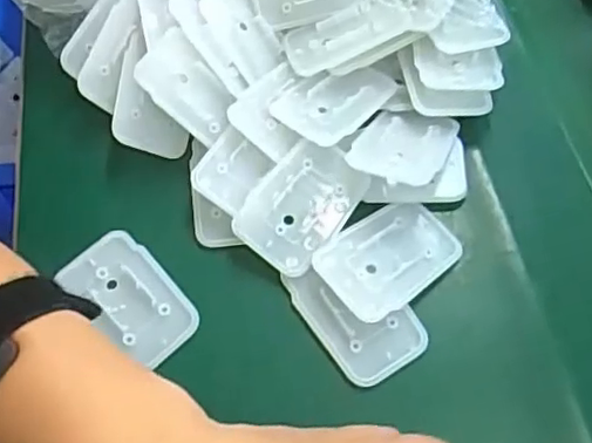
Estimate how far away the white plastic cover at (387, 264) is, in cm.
33.2
